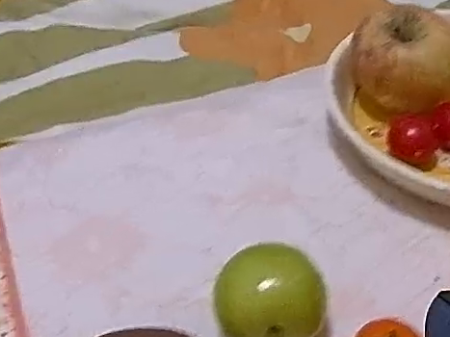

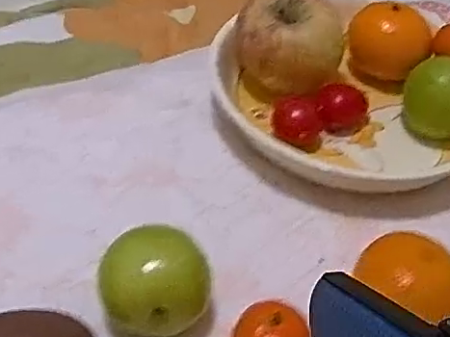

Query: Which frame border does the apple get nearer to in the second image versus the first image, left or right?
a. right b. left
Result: b.
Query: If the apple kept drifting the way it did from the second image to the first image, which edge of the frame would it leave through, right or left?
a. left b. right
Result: b.
